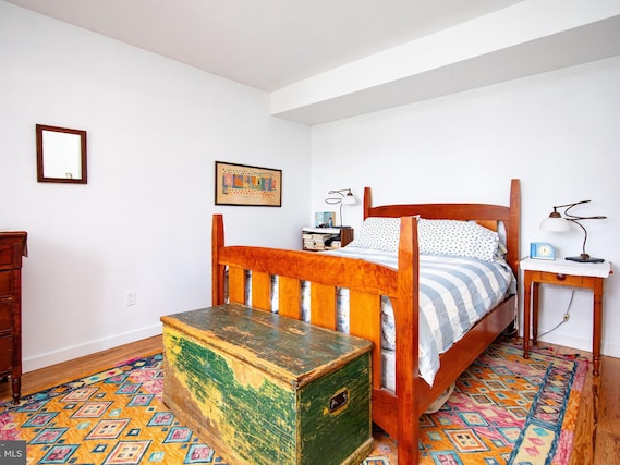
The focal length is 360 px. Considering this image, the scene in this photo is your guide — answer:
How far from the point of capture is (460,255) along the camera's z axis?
2.79 m

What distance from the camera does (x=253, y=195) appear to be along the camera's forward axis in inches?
145

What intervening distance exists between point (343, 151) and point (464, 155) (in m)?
1.33

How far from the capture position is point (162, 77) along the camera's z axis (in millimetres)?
2903

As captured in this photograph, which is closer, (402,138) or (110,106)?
(110,106)

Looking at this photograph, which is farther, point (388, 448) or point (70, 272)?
point (70, 272)

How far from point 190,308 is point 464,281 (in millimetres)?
2295

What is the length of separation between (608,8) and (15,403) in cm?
386

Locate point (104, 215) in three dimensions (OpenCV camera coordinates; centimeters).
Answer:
(-153, -13, 260)

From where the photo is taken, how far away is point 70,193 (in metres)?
2.43

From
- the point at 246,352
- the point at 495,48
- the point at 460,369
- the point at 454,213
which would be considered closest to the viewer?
the point at 246,352

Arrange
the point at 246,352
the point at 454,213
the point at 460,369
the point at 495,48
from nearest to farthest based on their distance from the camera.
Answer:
the point at 246,352 < the point at 460,369 < the point at 495,48 < the point at 454,213

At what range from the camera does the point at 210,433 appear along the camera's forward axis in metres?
1.56

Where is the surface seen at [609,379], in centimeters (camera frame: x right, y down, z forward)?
(186, 91, 228)

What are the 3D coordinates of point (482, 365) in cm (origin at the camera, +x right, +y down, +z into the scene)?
(117, 91, 247)

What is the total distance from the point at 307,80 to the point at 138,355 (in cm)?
278

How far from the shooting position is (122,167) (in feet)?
8.82

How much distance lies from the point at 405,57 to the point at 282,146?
1.68m

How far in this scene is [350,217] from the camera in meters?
4.05

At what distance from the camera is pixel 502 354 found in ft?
8.73

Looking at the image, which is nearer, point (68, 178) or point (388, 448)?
point (388, 448)

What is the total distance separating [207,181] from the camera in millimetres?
3268

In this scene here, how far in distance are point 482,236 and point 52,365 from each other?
323 cm
